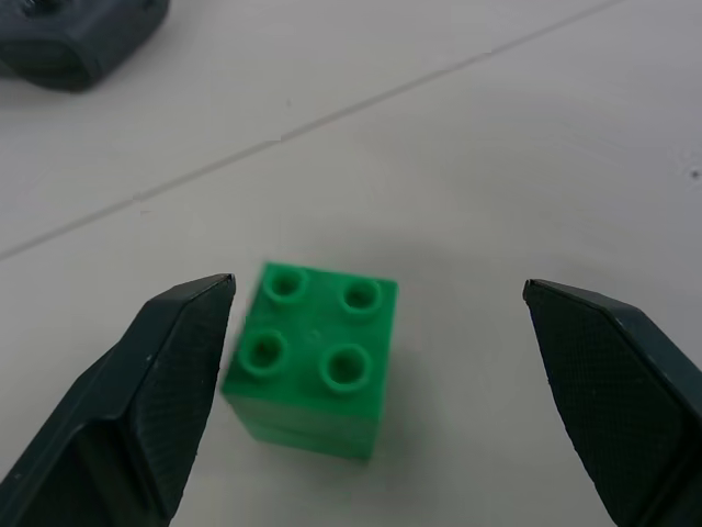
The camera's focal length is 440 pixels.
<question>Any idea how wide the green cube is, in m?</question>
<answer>0.032</answer>
